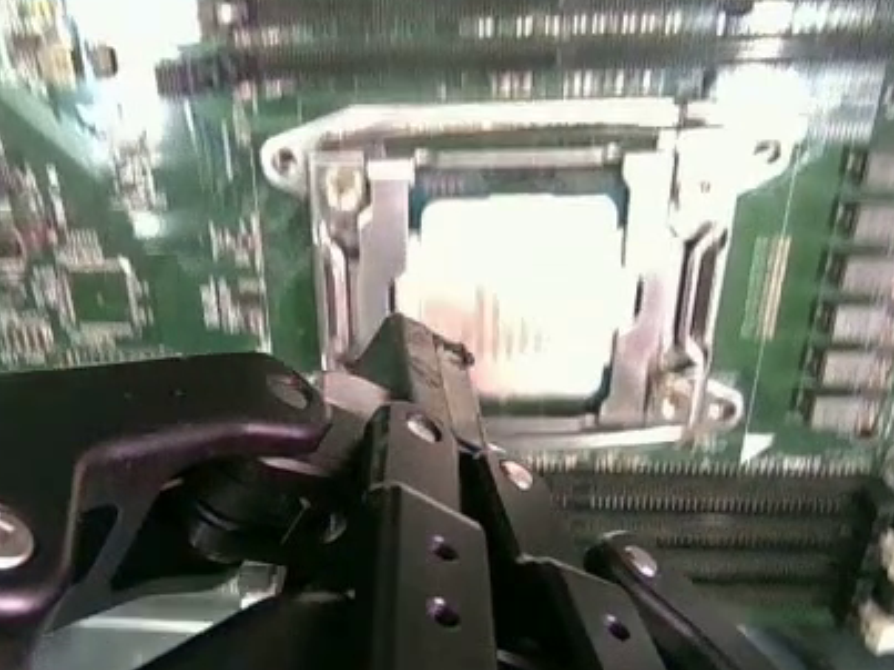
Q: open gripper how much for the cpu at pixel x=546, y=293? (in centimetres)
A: about 4.9cm
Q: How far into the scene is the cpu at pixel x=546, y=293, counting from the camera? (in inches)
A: about 7.2in
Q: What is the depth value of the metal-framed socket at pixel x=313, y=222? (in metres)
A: about 0.183m
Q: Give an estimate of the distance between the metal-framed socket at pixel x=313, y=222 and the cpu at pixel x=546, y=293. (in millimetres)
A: about 51mm
